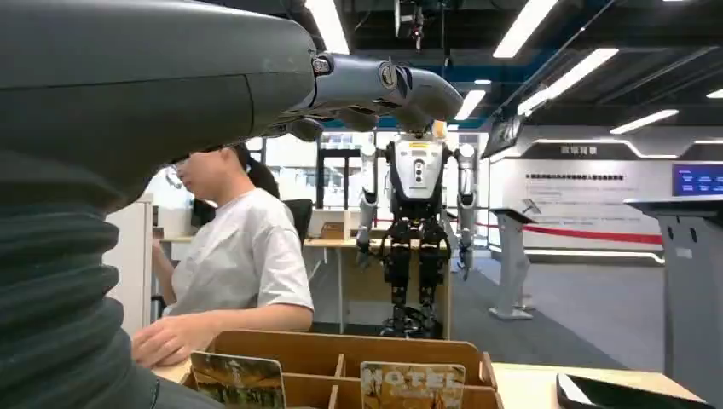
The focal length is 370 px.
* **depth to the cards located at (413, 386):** 17.8 cm.
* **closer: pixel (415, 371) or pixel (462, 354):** Pixel (415, 371).
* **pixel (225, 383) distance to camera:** 19.7 cm.
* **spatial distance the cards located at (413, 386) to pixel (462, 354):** 6.3 cm.
